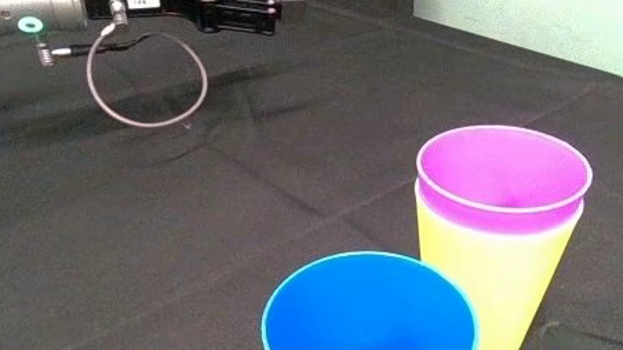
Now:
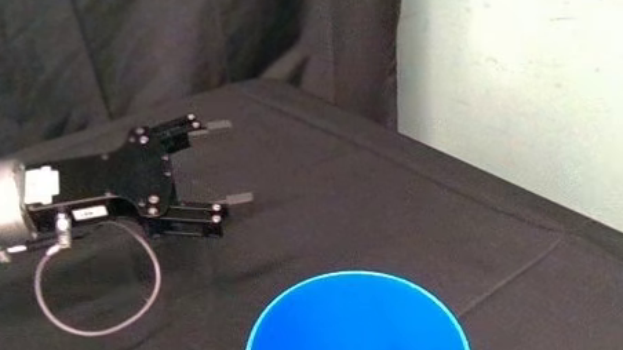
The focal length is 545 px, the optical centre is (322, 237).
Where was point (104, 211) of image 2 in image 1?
[156, 1]
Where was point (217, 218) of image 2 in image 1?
[271, 10]
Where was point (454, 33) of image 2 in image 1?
out of view
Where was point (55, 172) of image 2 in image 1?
out of view
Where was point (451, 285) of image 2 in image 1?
[487, 117]
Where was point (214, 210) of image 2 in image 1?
[268, 4]
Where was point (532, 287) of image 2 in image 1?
[567, 117]
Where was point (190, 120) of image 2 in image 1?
out of view
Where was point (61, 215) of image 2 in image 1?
out of view
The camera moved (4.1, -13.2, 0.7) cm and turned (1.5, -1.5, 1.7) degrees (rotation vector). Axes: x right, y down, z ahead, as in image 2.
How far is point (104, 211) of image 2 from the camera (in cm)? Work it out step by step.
Match in image 1: (156, 1)
Lens distortion: small
Corrected for the turn = (156, 1) rotated by (-1.5, 1.5, -1.7) degrees = (167, 24)
Parallax in y = 24 − 211 = -187 px
Pixels from centre = 24 − 237 = -213 px
Depth = (focal length × move down − pixels from centre × move ahead) ÷ parallax = (545 × (-13.2) − (-213) × 0.7) ÷ (-187) = (-7194 − (-149.1)) ÷ (-187) = -7044.9 ÷ (-187) = 37.7 cm
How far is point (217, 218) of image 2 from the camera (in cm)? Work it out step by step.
Match in image 1: (271, 10)
Lens distortion: small
Corrected for the turn = (271, 10) rotated by (-1.5, 1.5, -1.7) degrees = (279, 28)
Parallax in y = 28 − 218 = -190 px
Pixels from centre = 28 − 237 = -209 px
Depth = (focal length × move down − pixels from centre × move ahead) ÷ parallax = (545 × (-13.2) − (-209) × 0.7) ÷ (-190) = (-7194 − (-146.3)) ÷ (-190) = -7047.7 ÷ (-190) = 37.1 cm
